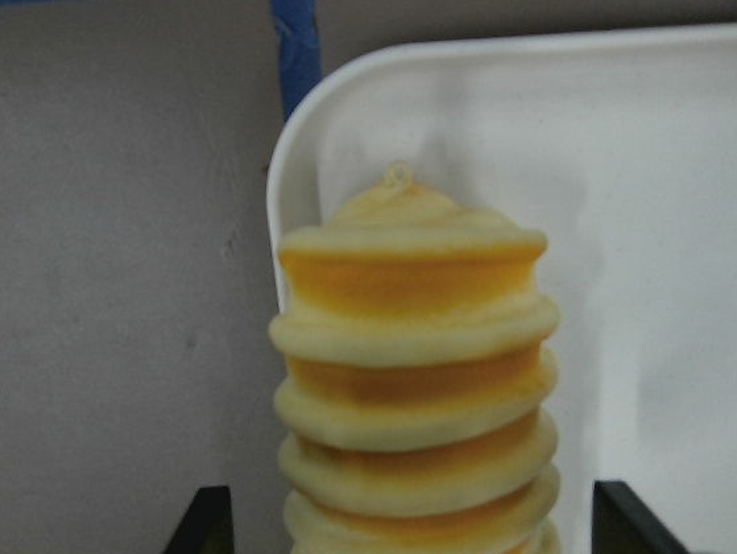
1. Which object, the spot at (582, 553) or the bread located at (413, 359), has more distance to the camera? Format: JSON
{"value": "spot at (582, 553)"}
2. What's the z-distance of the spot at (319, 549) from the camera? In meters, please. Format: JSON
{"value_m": 0.136}
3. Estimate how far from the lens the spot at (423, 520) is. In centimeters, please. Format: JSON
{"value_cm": 12.8}
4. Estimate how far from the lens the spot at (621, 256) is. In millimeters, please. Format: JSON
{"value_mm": 154}
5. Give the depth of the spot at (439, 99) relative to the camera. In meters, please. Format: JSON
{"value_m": 0.141}
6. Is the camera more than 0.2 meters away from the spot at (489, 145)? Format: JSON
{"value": false}
